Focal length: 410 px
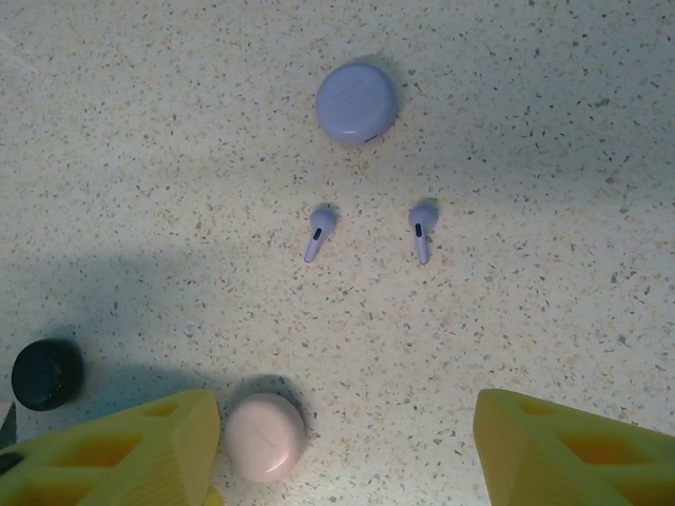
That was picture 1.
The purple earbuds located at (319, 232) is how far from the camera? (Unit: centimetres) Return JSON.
{"result_cm": 24.5}
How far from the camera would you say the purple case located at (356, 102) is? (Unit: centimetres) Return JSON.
{"result_cm": 24.1}
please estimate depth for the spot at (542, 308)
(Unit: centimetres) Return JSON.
{"result_cm": 22.2}
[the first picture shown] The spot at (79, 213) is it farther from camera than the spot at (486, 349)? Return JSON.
{"result": true}
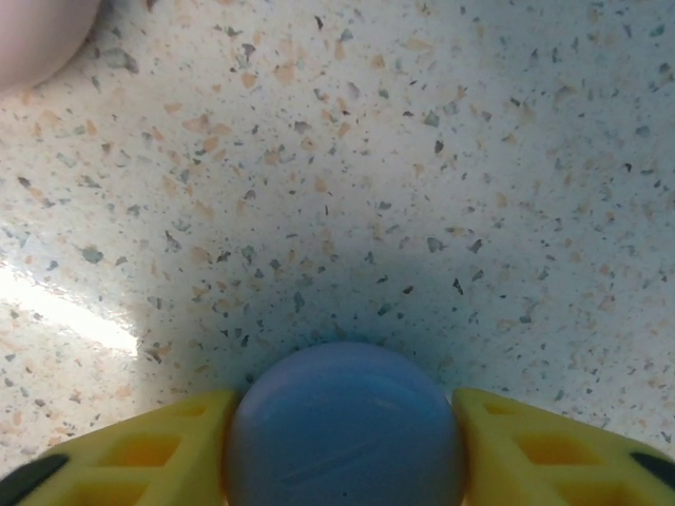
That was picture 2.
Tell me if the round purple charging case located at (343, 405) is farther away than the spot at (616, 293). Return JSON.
{"result": false}
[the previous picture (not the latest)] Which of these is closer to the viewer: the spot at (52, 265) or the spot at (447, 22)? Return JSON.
{"result": "spot at (447, 22)"}
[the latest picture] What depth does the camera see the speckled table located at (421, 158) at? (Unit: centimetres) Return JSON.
{"result_cm": 8.7}
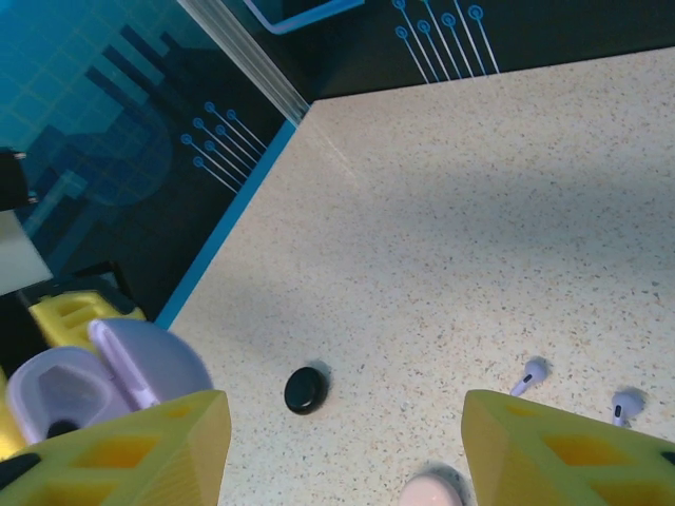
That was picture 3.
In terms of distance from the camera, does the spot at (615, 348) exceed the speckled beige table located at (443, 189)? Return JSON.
{"result": false}
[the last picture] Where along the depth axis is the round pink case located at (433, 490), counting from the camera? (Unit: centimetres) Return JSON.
{"result_cm": 30.5}
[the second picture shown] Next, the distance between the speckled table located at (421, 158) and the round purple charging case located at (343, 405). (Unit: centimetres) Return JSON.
{"result_cm": 5.2}
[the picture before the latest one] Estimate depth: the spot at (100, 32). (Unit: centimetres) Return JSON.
{"result_cm": 7.1}
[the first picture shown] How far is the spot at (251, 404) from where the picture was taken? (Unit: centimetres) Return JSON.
{"result_cm": 24.3}
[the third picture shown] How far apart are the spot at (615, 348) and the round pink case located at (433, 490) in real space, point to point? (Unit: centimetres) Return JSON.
{"result_cm": 17.0}
